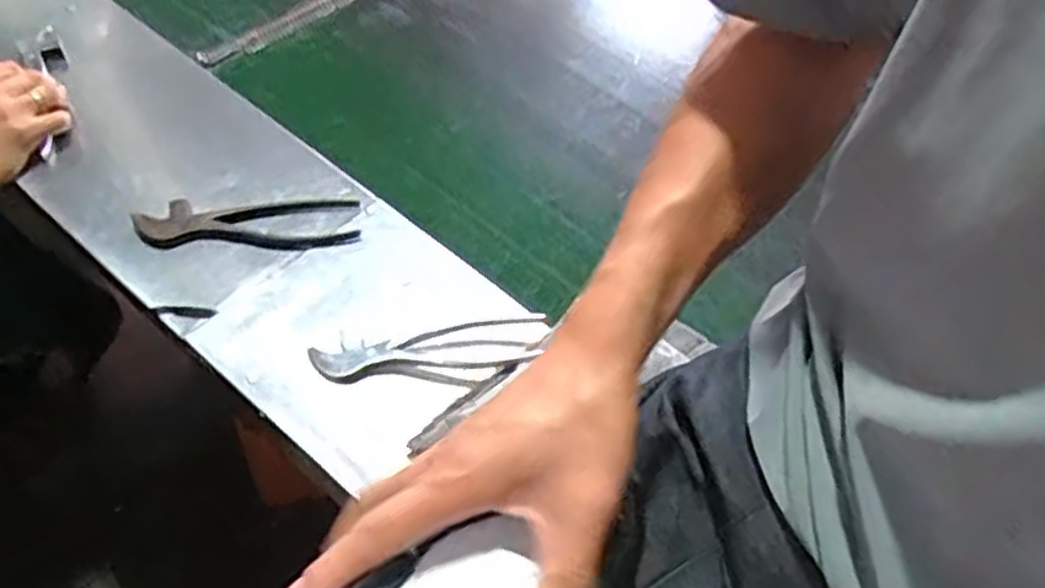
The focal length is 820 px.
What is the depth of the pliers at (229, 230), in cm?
74.6
